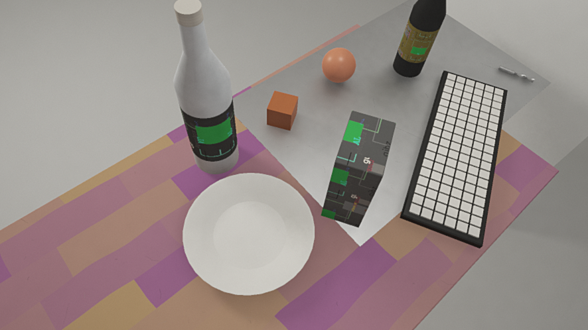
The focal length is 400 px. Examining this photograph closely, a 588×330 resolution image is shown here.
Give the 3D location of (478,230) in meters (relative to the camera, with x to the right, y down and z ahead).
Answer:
(0.290, 0.103, 0.630)

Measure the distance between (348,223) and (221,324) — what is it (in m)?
0.241

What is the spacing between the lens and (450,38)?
90.0 cm

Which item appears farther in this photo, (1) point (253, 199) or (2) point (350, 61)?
(2) point (350, 61)

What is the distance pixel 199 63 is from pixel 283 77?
332 millimetres

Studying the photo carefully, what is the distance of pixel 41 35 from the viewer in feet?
6.055

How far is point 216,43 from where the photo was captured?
1881mm

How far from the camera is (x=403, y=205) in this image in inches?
26.20

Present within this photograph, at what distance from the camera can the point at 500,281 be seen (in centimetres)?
134.1

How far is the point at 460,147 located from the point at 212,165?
17.29 inches

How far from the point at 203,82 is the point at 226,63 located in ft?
4.477

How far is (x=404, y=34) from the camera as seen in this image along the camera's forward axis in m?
0.770

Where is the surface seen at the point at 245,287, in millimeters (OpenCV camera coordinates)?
(-68, 172, 562)

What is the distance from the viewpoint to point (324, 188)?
0.675 metres

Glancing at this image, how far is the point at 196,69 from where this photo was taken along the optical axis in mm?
498

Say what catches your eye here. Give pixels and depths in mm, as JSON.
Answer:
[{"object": "plate", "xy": [248, 234], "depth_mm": 620}, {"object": "box", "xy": [358, 168], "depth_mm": 508}, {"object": "cube", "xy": [282, 110], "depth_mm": 702}]

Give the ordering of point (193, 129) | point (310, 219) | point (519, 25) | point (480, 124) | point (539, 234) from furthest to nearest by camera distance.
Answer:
point (539, 234)
point (519, 25)
point (480, 124)
point (310, 219)
point (193, 129)

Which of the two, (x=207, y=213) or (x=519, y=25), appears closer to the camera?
(x=207, y=213)
